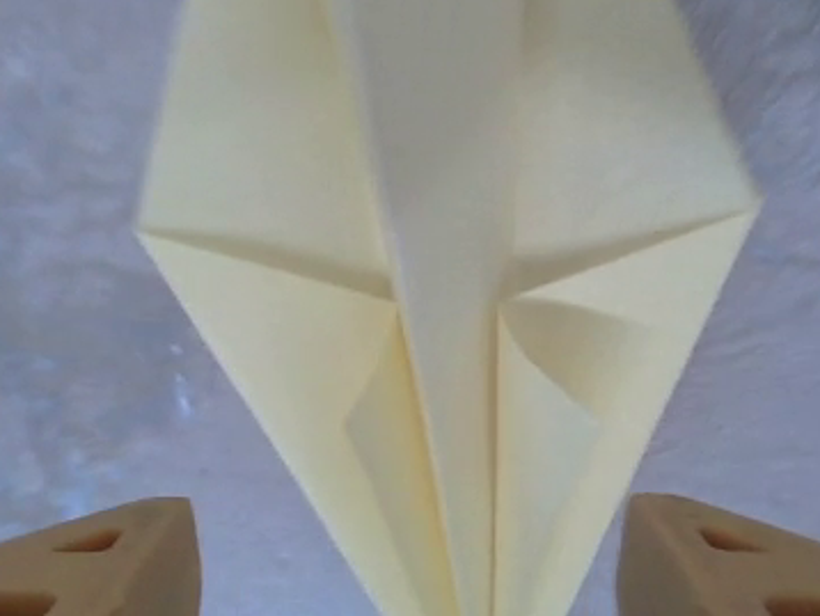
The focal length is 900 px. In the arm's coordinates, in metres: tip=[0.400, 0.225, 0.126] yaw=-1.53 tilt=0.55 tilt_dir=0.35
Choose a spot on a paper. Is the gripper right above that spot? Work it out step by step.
Paper: pixel (447, 207)
Spot straight below the gripper: (496, 401)
Gap right in the picture ≈ -0.008 m
Gap up in the picture ≈ 0.039 m
Picture right, in the arm's axes = (cos(yaw), sin(yaw)) = (cos(-1.53), sin(-1.53)) = (0.041, -0.999)
Picture up, in the arm's axes = (-sin(yaw), cos(yaw)) = (0.999, 0.041)
Move = gap right × picture right + gap up × picture up = -0.008 × (0.041, -0.999) + 0.039 × (0.999, 0.041) = (0.039, 0.010) m
New position = tip + move = (0.400, 0.225) + (0.039, 0.010) = (0.439, 0.235) m
Distance to move = √(0.039² + 0.010²) = 0.040 m
Lined up (within 0.02 m)? 0.040 ≥ 0.02, so no
